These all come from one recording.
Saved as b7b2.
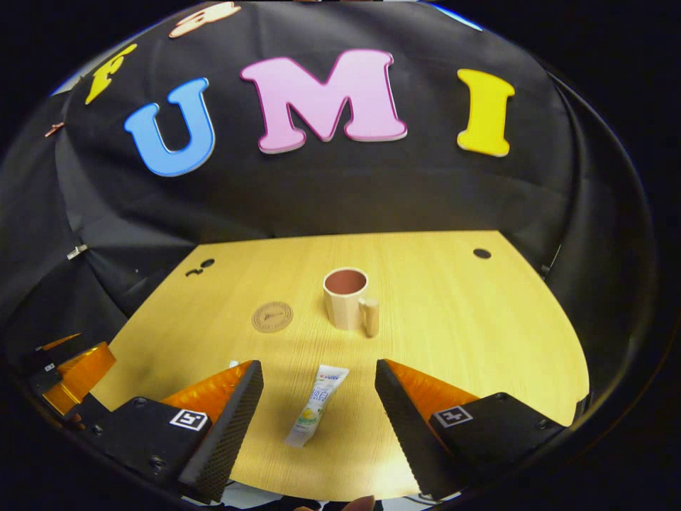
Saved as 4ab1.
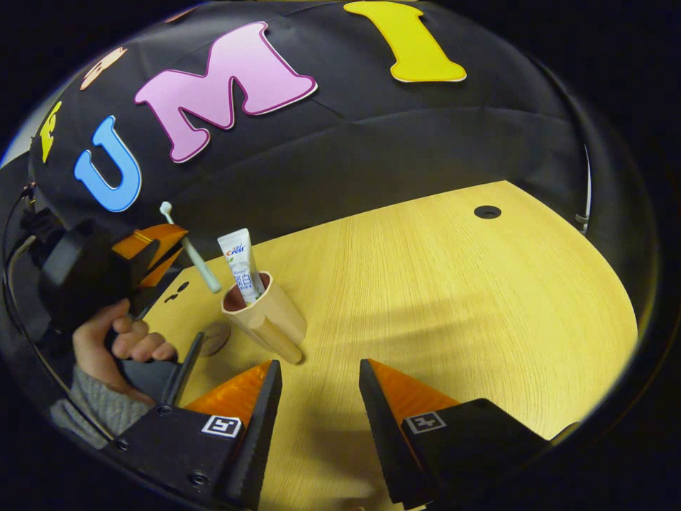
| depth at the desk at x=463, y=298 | 0.241 metres |
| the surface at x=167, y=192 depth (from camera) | 0.446 metres |
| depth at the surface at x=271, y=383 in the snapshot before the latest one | 0.299 metres |
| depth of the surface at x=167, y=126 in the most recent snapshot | 0.313 metres |
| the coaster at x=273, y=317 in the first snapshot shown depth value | 0.442 metres |
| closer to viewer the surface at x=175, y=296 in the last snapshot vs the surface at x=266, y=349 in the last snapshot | The surface at x=266, y=349 in the last snapshot |
